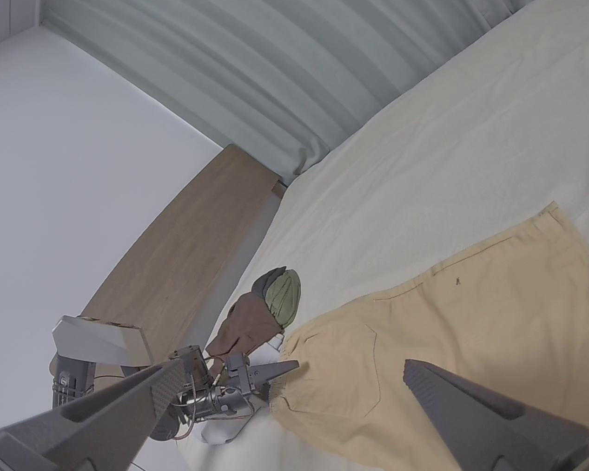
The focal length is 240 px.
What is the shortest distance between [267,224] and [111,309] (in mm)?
901

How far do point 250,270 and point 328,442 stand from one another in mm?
845

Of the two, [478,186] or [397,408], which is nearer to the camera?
[397,408]

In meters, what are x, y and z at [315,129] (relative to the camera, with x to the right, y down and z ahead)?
(0.114, -0.577, 1.258)

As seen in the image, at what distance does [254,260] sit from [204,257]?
23.7 cm

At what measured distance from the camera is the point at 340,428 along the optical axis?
225mm

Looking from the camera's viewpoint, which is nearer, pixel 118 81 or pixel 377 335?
pixel 377 335

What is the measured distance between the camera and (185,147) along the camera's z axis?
1339 millimetres

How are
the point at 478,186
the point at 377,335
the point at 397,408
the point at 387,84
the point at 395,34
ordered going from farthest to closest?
1. the point at 387,84
2. the point at 395,34
3. the point at 478,186
4. the point at 377,335
5. the point at 397,408

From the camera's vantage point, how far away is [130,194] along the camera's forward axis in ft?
3.438

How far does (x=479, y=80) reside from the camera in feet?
1.594

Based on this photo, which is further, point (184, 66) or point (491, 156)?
point (184, 66)

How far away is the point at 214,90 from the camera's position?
120.2cm

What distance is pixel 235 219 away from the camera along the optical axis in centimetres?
126.8

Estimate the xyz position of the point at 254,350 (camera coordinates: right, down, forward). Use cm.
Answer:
(-9.1, 26.0, 50.7)

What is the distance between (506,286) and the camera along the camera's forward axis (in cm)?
20.4

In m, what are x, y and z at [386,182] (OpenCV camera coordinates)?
(0.230, -0.133, 0.580)

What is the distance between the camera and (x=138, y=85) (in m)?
1.237

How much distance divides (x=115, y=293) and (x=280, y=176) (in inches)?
44.08

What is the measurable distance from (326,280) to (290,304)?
0.109m

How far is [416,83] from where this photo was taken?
911 mm

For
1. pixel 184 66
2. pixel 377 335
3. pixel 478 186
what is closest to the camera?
pixel 377 335

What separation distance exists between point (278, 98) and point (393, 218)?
1.022 meters
